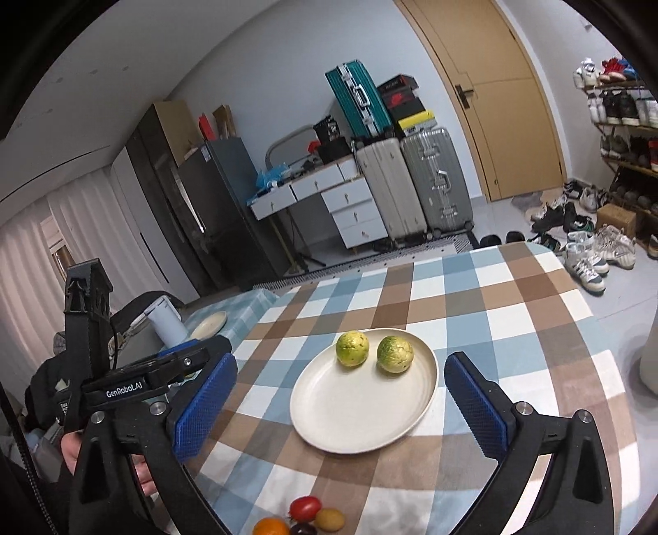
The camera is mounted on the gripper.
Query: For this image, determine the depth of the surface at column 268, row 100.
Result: 194 centimetres
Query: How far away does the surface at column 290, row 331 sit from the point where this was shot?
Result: 54 centimetres
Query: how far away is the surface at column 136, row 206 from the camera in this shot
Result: 244 centimetres
